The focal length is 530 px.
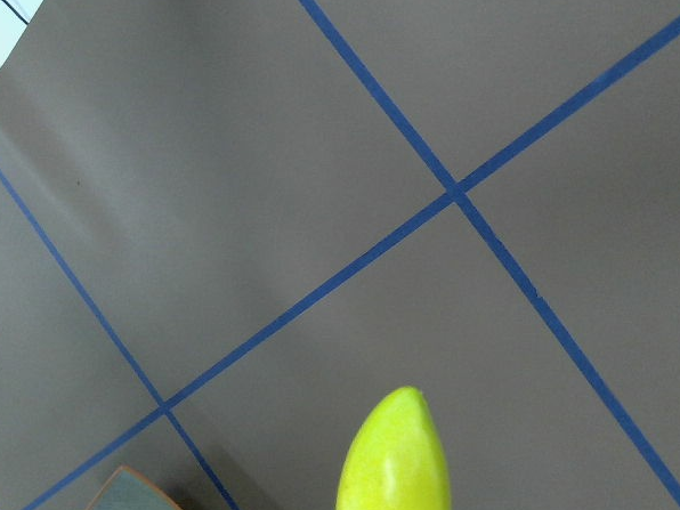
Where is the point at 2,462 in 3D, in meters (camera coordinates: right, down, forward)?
(-0.472, 0.291, 0.724)

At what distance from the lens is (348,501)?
151 millimetres

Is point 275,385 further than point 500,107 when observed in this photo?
Yes

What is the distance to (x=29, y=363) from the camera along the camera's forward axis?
656 mm

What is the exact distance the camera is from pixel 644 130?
368 mm

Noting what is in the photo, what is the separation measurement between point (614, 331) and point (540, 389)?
75 millimetres

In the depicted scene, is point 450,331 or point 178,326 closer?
point 450,331

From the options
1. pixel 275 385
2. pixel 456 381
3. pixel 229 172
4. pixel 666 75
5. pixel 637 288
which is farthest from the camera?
pixel 275 385

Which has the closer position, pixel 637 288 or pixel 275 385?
pixel 637 288

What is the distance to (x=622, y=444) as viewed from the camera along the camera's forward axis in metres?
0.42

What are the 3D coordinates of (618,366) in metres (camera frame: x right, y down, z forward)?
(0.214, 0.086, 0.407)

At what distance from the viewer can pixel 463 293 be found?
1.436 feet

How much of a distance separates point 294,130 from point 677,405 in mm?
373

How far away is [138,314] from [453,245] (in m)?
0.35

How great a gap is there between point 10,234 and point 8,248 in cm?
1.9

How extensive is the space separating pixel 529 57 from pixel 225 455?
1.593ft

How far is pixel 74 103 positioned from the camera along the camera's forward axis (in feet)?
1.77

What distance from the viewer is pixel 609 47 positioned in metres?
0.36

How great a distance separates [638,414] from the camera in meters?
0.41

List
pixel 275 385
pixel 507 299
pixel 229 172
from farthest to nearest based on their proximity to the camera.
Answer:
pixel 275 385 > pixel 229 172 > pixel 507 299

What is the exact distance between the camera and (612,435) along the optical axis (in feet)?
1.38

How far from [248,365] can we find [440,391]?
0.640 ft

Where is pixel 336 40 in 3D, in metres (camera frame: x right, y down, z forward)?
(-0.003, -0.175, 0.430)
